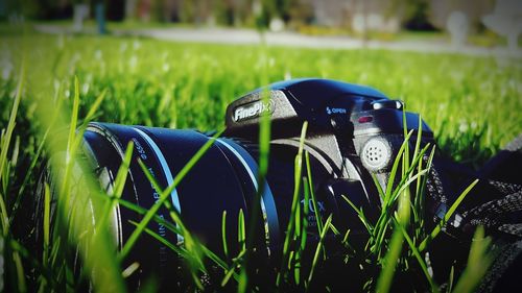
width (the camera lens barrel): 75mm.
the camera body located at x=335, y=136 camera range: 278mm.
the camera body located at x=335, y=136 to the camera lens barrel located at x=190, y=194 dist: 71mm.
